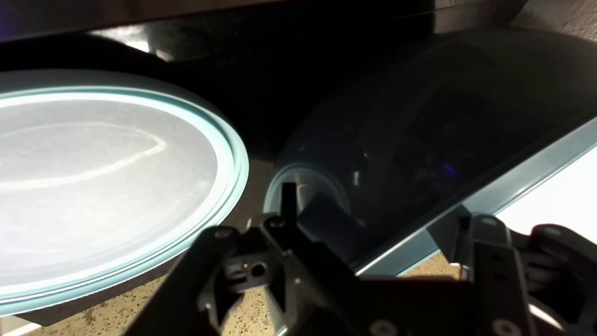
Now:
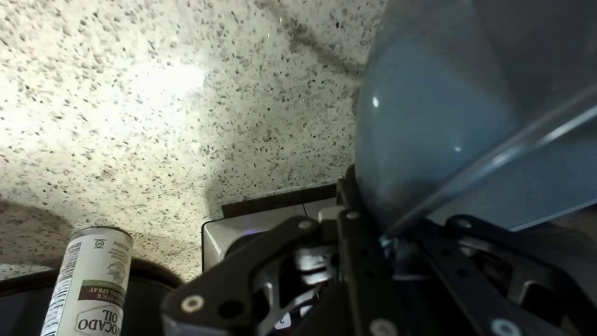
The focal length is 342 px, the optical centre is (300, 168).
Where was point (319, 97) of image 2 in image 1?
out of view
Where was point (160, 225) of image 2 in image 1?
out of view
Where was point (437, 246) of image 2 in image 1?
on the gripper
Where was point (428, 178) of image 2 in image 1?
moved
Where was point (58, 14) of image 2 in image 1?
out of view
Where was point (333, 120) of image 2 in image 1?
out of view
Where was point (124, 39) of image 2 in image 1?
out of view
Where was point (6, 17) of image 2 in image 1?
out of view
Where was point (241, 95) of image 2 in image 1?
out of view
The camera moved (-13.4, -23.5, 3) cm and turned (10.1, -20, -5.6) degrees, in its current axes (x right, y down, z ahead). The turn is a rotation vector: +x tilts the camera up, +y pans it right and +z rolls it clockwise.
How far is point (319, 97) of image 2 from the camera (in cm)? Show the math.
Match in image 1: out of view, so can't triangulate
Estimated depth ≈ 24.6 cm
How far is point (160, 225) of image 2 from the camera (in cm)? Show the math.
Match in image 1: out of view, so can't triangulate
Estimated depth ≈ 31.0 cm
